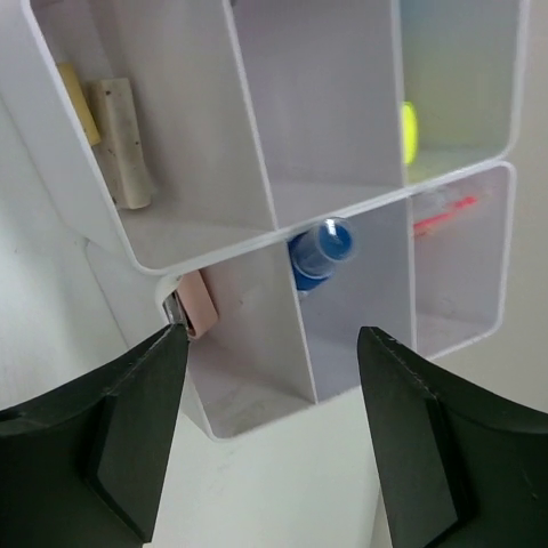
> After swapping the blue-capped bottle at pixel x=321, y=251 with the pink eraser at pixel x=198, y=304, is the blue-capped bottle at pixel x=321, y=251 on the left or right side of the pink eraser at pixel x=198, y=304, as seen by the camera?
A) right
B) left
B
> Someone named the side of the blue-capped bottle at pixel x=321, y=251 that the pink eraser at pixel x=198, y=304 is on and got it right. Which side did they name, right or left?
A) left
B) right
A
